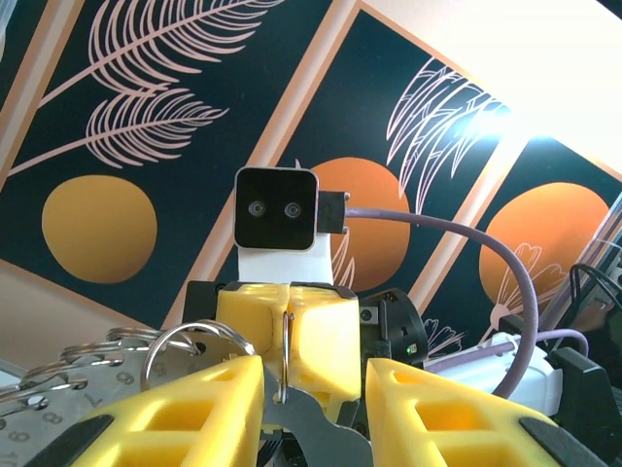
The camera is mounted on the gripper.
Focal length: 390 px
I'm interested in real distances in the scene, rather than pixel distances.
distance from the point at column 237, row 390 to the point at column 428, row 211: 24.4 inches
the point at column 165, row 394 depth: 2.8 inches
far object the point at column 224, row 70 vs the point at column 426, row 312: the point at column 426, row 312
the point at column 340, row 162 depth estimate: 24.5 inches
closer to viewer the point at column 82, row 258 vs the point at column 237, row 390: the point at column 237, row 390
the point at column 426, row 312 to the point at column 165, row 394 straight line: 26.3 inches
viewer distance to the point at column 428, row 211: 25.6 inches
